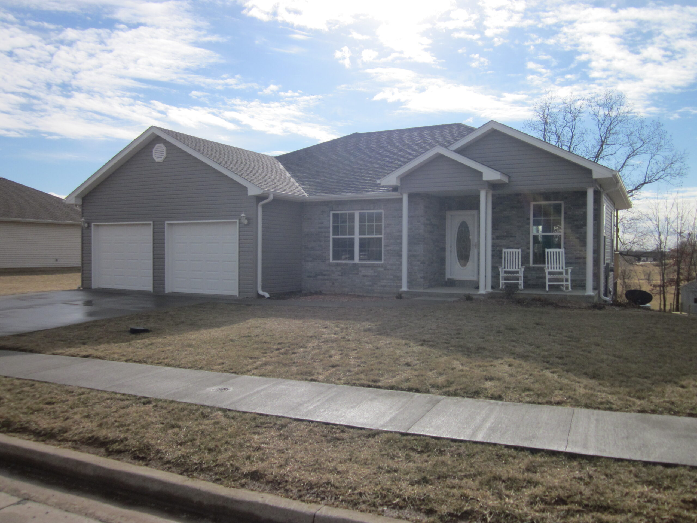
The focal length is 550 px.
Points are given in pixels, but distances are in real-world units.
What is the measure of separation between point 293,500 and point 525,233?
1283 cm

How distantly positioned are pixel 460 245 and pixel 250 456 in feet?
42.6

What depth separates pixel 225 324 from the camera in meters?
11.1

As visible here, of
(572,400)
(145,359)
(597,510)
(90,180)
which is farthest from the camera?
(90,180)

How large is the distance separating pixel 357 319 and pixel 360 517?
7.51 meters

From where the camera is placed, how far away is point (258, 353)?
327 inches

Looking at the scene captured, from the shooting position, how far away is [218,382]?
6883mm

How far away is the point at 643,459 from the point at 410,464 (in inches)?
71.0

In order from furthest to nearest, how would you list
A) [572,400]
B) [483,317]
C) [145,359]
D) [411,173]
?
1. [411,173]
2. [483,317]
3. [145,359]
4. [572,400]

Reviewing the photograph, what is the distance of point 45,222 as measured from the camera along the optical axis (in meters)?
31.5

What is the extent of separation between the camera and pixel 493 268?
1569cm

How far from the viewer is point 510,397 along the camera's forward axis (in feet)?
19.5

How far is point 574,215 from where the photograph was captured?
1489cm

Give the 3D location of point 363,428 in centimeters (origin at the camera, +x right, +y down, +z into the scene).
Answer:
(14, 156, 513)

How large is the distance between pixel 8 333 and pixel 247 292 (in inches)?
264

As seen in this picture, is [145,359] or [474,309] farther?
[474,309]

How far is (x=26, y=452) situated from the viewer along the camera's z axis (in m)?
5.08

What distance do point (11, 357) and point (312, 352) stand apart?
470 cm

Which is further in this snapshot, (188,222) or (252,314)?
(188,222)

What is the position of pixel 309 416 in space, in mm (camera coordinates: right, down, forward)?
(-394, 1557, 5473)

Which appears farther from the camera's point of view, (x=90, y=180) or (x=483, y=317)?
(x=90, y=180)

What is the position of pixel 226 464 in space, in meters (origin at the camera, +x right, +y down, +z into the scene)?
(-1.00, 1.66, 4.48)

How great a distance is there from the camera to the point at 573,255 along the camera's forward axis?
1483 cm
